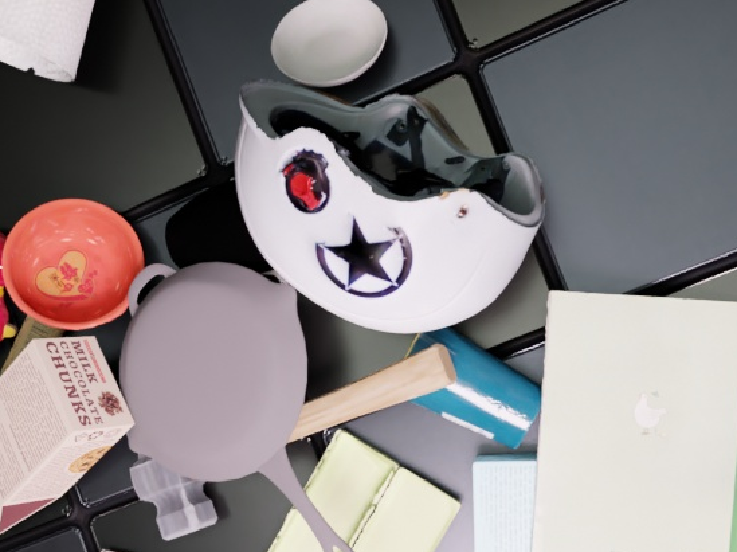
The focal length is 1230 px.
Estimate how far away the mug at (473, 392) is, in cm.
106.9
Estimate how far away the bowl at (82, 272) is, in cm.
115.4
